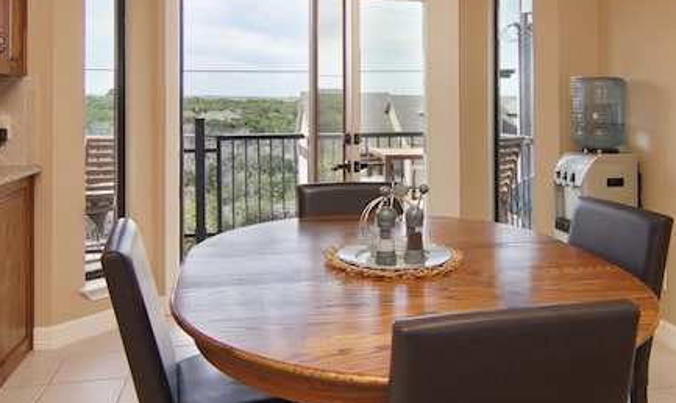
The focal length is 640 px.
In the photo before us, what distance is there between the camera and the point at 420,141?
440 centimetres

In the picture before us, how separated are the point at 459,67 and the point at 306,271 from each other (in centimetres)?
260

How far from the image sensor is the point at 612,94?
3.42 m

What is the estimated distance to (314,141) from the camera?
3.89 meters

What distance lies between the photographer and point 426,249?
1974mm

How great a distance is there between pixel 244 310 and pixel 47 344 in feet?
7.78

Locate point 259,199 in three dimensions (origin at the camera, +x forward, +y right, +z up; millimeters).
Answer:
(5457, -647, 22)

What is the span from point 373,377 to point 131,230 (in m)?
0.85

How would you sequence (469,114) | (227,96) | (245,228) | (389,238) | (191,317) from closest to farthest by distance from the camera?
(191,317) → (389,238) → (245,228) → (469,114) → (227,96)

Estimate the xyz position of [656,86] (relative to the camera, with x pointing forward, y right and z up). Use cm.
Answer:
(321, 167, 60)

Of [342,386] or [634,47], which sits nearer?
[342,386]

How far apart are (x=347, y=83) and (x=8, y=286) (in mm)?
1889

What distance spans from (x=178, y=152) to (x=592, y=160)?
2.36 meters

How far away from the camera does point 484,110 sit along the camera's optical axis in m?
3.99

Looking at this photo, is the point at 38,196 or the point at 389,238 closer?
the point at 389,238

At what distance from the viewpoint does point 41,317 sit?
3.42 meters

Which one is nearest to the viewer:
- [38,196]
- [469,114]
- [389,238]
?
[389,238]

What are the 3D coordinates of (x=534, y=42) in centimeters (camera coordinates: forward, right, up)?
(378, 120, 96)

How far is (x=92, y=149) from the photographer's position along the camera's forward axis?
376cm

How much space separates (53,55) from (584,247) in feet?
8.90

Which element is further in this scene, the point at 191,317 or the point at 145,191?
the point at 145,191

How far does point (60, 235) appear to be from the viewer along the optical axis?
3428 millimetres

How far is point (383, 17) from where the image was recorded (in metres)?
4.07
